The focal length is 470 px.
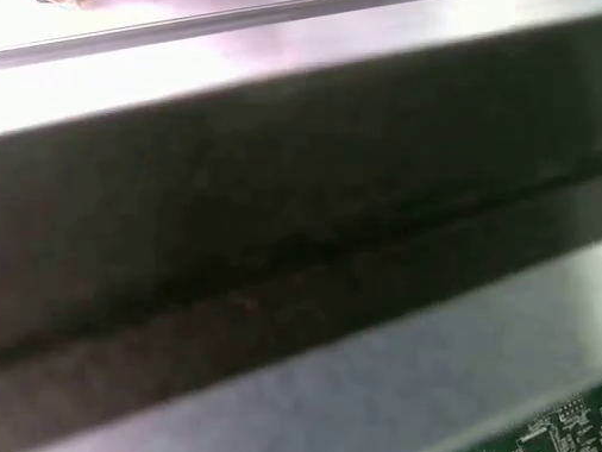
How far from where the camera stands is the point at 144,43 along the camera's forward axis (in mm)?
200

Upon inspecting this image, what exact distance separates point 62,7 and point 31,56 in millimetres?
24

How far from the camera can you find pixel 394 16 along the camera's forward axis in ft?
0.759

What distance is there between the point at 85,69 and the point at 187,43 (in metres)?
0.043

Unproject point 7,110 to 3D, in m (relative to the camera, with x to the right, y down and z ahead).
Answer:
(-0.114, -0.045, 0.184)

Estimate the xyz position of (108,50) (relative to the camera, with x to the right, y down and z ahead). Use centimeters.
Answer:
(-7.9, -7.2, 19.6)

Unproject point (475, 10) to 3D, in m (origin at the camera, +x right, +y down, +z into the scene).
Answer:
(0.089, -0.110, 0.243)

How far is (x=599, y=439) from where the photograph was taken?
186 mm

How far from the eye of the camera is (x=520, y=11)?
0.250m

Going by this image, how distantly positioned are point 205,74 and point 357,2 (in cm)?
8.3

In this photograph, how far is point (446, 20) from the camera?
0.238 meters

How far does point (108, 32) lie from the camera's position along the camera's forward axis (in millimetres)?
197

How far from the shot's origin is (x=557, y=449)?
0.181 meters

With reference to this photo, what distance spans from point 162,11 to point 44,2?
0.150 ft

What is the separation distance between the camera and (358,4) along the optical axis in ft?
0.748

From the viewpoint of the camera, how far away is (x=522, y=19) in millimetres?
250
